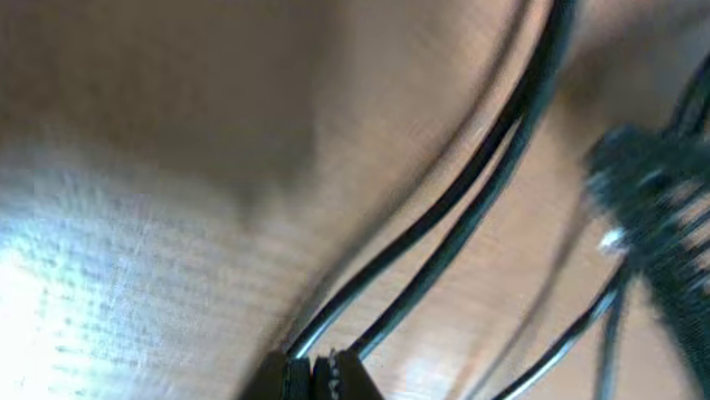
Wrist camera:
Please estimate how far point <633, 340> lies from point <151, 141>. (Unit: centimeters) Digits only. 25.9
Point <600, 183>: more than 31cm from the lens or not? Yes or no? No.
Work out how far point <633, 340> is from the camera's viewpoint. (Unit: centimeters) Digits only. 26.5
What's the distance to point <340, 222> from the camera position? (Unit: centimeters) Digits only. 13.4
distance camera point <151, 141>
(Unit: centimeters) Digits only. 9.9
Distance between point <109, 183> and point <600, 183> please
(Unit: centimeters) Digits only. 12.0
Please give distance of point <340, 222> from point <337, 124>. (Unit: centimeters) Digits only. 2.7
Let me know whether point <611, 379> is farther from the camera than 50cm. Yes or no? No.
